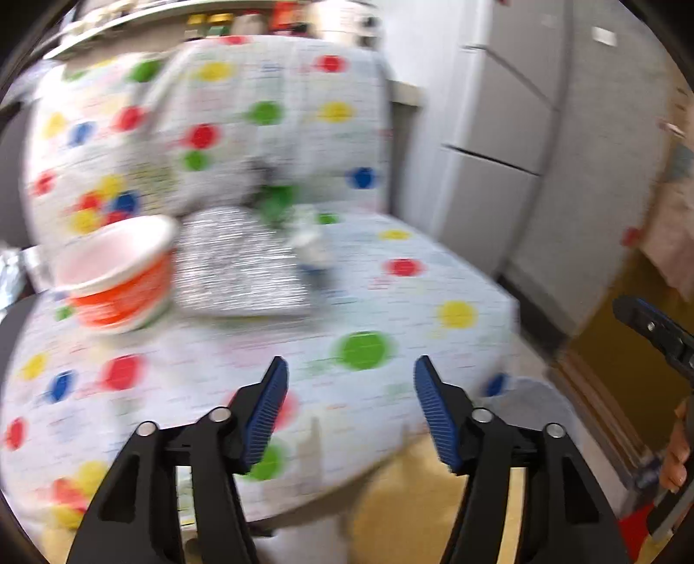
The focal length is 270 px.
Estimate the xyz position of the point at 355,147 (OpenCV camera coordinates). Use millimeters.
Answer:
(10, -260, 419)

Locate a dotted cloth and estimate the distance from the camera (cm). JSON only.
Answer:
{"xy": [391, 304], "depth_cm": 29.2}

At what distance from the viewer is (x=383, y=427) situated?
0.629ft

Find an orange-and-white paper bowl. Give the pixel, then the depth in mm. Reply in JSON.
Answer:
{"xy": [119, 278], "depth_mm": 153}

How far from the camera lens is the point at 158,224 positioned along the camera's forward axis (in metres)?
0.216

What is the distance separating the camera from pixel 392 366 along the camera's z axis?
226 millimetres

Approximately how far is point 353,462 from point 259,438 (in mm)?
136

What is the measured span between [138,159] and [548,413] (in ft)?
2.950

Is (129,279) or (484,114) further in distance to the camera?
(484,114)

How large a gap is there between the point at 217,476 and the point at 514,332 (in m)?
0.354

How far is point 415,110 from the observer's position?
55.2 centimetres

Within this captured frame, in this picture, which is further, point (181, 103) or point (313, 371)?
point (181, 103)

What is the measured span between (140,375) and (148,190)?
28.1 centimetres

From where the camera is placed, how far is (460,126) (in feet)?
1.507

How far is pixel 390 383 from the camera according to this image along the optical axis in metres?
0.214

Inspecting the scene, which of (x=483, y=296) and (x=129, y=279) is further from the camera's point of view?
(x=483, y=296)

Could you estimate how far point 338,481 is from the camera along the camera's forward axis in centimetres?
16.9

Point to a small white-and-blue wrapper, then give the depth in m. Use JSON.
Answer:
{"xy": [310, 245], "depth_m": 0.261}

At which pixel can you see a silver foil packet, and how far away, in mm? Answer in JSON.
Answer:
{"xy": [241, 265], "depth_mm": 223}

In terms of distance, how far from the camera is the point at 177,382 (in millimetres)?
172

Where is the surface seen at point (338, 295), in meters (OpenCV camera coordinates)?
(-0.012, 0.000, 0.293)
